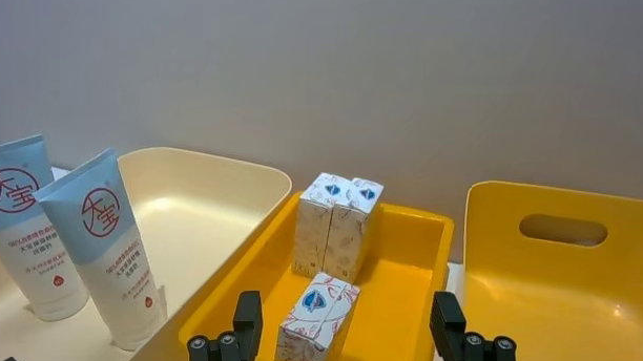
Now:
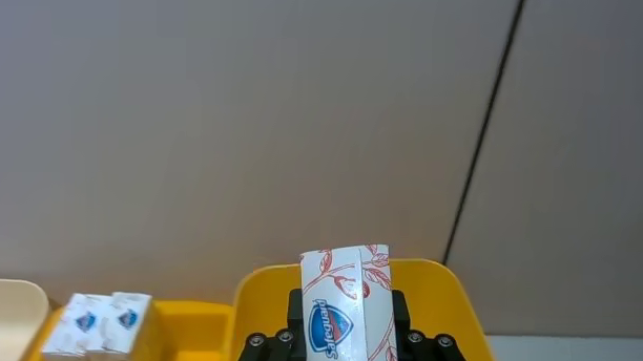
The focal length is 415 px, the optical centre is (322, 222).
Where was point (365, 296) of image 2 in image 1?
out of view
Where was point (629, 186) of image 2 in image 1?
out of view
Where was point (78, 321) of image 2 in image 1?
[326, 187]
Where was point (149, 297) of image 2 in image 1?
[382, 187]
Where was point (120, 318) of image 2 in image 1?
[361, 192]
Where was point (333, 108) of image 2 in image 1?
[623, 10]
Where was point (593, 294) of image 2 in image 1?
out of view
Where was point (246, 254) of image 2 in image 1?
[474, 170]
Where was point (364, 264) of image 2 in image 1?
out of view
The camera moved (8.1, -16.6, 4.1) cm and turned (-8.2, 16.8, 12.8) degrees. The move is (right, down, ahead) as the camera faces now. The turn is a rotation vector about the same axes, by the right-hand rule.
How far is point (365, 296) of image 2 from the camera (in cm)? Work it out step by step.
Same point in image 1: out of view, so can't triangulate
Depth by eye ≈ 14.9 cm
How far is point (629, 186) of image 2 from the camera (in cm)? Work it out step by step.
Same point in image 1: out of view, so can't triangulate
Depth by eye ≈ 32.7 cm
